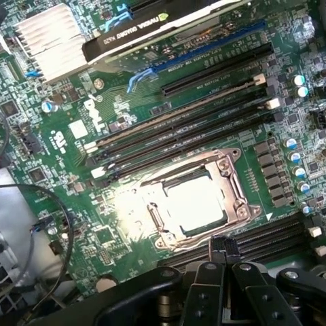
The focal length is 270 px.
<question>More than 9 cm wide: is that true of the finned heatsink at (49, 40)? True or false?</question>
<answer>False</answer>
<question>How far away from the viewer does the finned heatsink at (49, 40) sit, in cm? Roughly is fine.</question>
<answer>About 20 cm from the camera.</answer>
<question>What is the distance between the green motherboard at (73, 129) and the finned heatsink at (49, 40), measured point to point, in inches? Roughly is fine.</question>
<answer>It comes to 3 in.</answer>
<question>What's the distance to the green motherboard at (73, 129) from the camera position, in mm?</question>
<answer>Close to 222 mm.</answer>
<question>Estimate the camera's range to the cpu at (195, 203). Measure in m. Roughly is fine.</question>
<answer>The camera is 0.23 m from the cpu at (195, 203).</answer>
